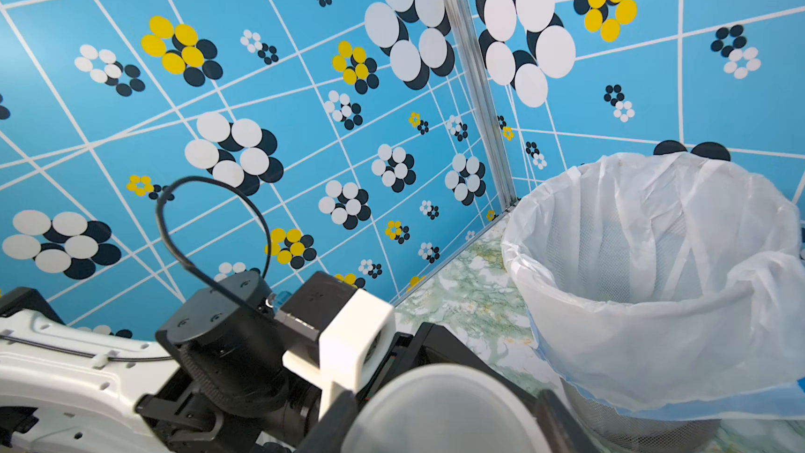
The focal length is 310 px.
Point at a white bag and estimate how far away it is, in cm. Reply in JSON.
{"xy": [661, 277], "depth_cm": 42.4}
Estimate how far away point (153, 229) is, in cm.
52.4
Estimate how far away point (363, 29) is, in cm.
63.4
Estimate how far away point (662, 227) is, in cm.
38.9
